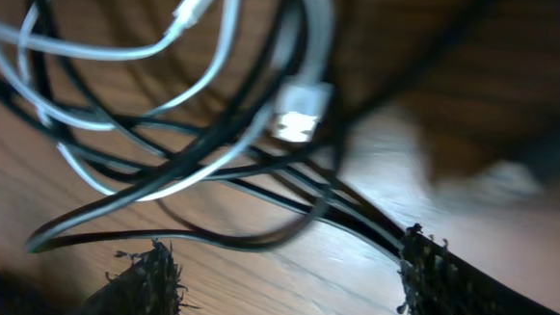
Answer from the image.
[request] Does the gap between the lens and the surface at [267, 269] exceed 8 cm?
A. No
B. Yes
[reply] B.
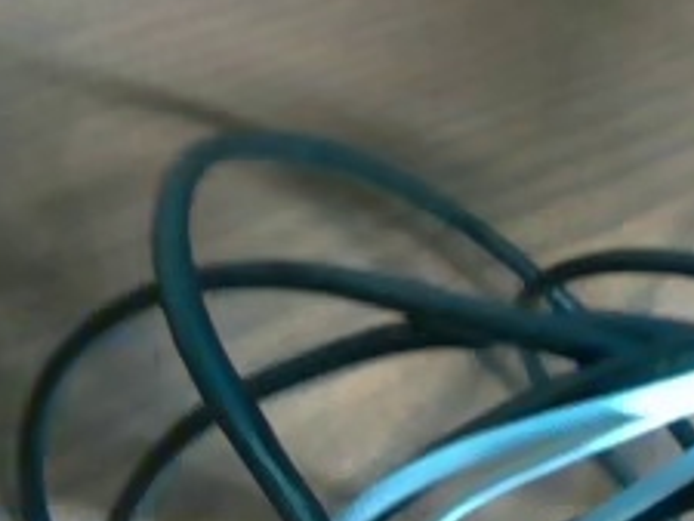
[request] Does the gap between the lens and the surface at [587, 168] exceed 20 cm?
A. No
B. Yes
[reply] B.
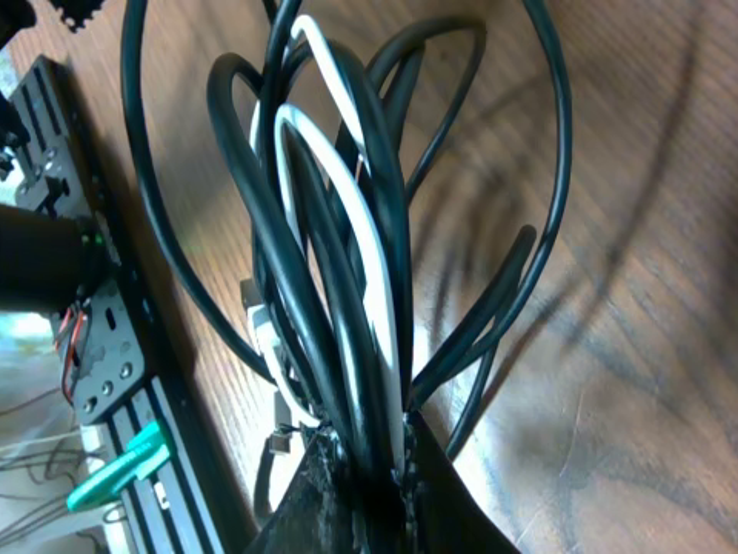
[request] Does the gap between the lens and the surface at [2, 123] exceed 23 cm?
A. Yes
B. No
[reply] B.
